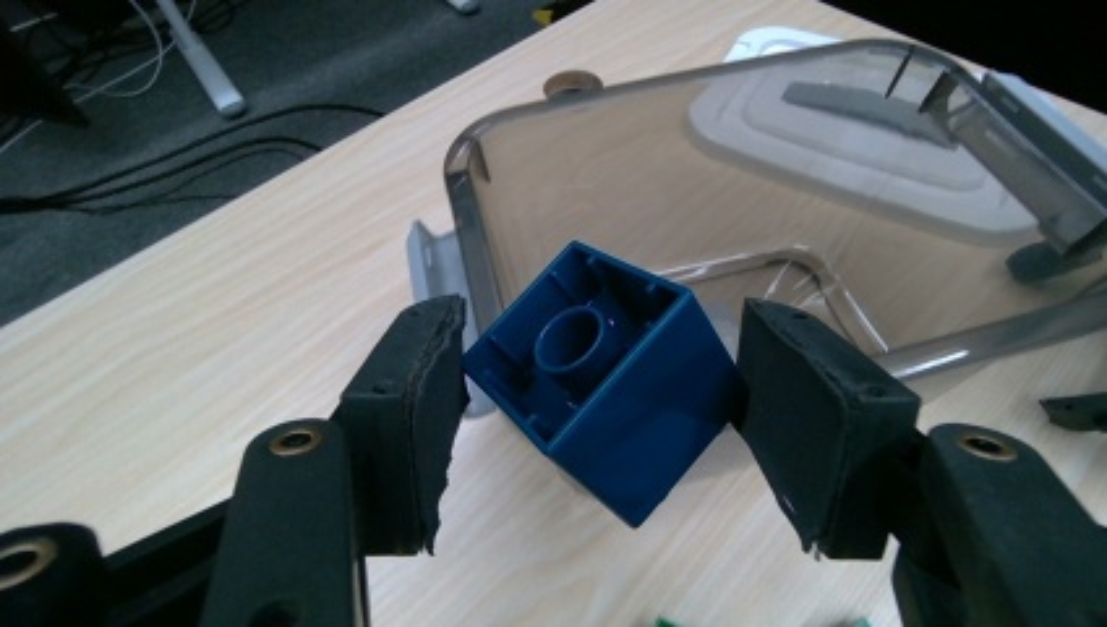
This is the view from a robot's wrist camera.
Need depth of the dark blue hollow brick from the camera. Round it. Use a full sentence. The dark blue hollow brick appears at a camera distance of 9 cm.
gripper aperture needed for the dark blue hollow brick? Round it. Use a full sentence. In reality, the dark blue hollow brick is 4 cm wide.
